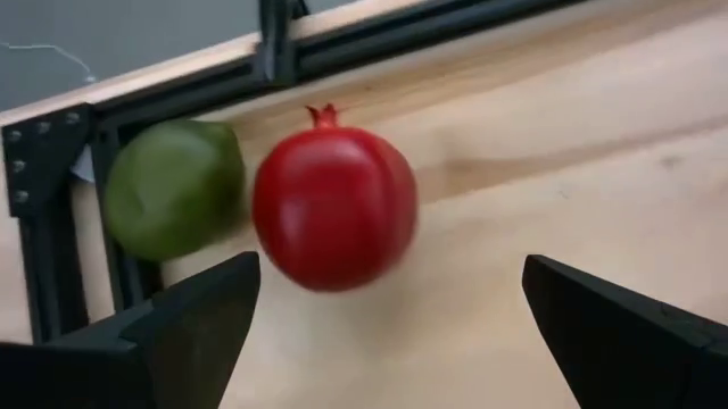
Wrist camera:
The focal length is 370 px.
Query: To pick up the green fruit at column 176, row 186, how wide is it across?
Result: 3 in
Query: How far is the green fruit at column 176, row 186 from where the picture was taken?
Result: 7 in
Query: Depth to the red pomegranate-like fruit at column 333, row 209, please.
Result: 6 in
